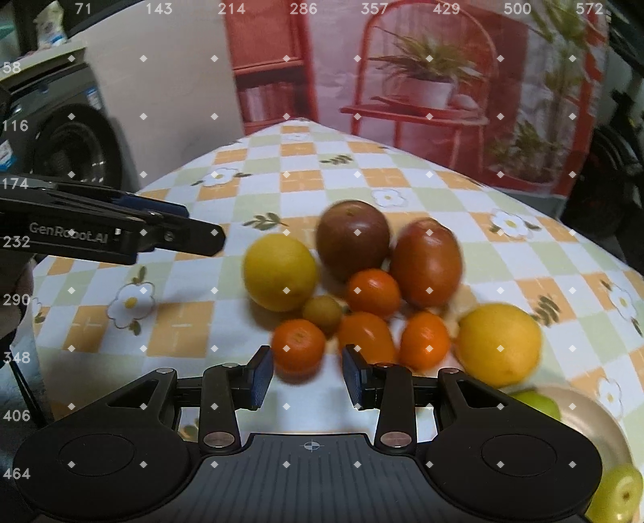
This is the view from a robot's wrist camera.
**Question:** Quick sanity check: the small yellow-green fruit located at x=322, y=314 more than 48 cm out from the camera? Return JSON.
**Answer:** {"estimate": false}

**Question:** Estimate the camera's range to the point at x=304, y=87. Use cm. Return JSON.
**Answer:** {"estimate_cm": 67.8}

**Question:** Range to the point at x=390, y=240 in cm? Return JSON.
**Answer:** {"estimate_cm": 22.4}

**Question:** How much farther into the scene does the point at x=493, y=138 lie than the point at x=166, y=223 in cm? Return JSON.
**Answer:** {"estimate_cm": 60.8}

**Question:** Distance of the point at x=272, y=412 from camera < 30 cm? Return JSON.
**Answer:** {"estimate": true}

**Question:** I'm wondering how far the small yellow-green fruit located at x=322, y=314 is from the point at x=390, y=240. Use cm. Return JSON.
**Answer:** {"estimate_cm": 7.8}

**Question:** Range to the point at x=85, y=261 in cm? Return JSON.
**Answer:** {"estimate_cm": 30.6}

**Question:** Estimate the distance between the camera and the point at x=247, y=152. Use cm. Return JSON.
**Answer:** {"estimate_cm": 46.1}

